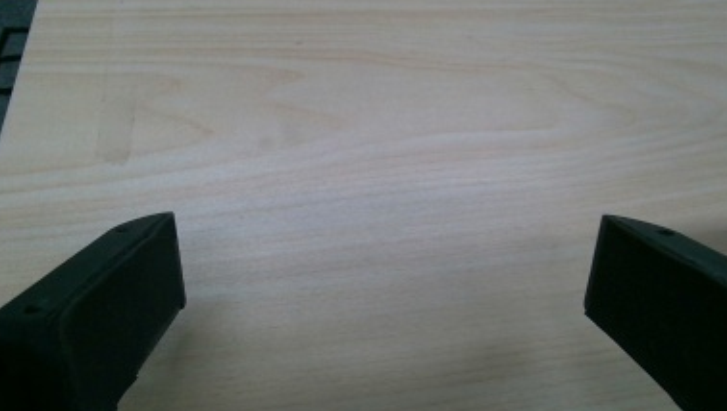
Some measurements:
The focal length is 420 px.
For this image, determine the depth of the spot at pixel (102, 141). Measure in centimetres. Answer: 12.1 cm
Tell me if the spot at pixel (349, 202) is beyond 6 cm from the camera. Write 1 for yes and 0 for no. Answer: 1
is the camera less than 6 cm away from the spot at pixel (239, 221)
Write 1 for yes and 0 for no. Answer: 0
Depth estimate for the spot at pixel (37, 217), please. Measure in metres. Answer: 0.107 m
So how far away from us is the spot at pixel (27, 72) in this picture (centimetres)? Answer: 12.9 cm
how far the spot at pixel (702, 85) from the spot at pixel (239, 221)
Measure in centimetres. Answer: 18.0 cm
